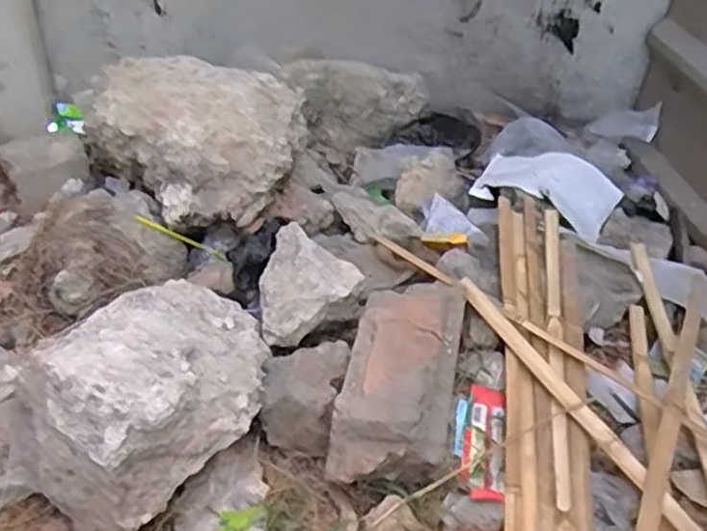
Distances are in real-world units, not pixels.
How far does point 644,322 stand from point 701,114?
0.53 meters

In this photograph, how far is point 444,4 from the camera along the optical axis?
1576 mm

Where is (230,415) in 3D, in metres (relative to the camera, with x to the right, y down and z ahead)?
(-0.158, 0.192, 0.961)

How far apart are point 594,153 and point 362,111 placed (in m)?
0.53

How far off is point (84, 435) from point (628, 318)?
0.89 meters

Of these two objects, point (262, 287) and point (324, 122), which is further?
point (324, 122)

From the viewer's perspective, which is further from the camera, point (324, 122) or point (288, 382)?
point (324, 122)

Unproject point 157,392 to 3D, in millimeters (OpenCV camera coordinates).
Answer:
(-232, 150, 889)

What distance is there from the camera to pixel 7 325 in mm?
1185

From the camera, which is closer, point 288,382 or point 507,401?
point 288,382

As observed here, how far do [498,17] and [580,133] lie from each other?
330mm

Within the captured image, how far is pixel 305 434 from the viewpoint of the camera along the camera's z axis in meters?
1.01

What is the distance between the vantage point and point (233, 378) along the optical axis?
1009mm

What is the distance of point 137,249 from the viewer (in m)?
1.19

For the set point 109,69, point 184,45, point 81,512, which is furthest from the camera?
point 184,45

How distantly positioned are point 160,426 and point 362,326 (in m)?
0.33

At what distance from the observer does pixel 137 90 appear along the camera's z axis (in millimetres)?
1319

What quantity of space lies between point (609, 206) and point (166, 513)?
101.8cm

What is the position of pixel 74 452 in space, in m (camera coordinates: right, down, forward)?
(-0.317, 0.212, 0.855)

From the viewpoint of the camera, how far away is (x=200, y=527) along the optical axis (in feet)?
3.22

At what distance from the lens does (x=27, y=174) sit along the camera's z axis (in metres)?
1.41

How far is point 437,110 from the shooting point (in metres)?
1.69

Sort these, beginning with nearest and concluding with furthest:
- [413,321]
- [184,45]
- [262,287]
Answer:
[413,321] → [262,287] → [184,45]
